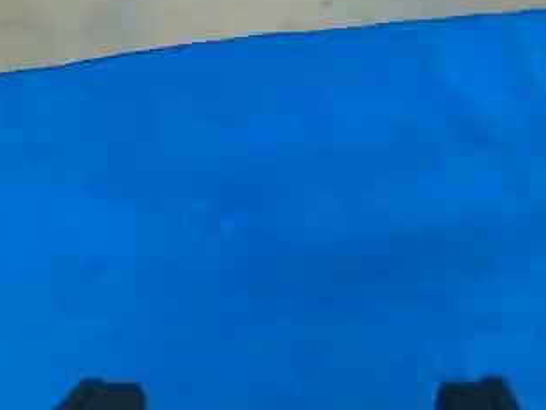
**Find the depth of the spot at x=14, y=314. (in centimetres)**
56.9 centimetres.

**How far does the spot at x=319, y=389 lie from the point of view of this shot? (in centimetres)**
56.5 centimetres.

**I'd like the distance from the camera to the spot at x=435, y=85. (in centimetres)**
50.2 centimetres.

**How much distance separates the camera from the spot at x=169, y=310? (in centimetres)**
55.7 centimetres.

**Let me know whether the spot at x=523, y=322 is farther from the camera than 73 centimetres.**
No.

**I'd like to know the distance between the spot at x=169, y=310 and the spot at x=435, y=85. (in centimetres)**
27.4 centimetres.

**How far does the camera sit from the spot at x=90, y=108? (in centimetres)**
52.7 centimetres.

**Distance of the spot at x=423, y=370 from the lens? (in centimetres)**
55.4 centimetres.

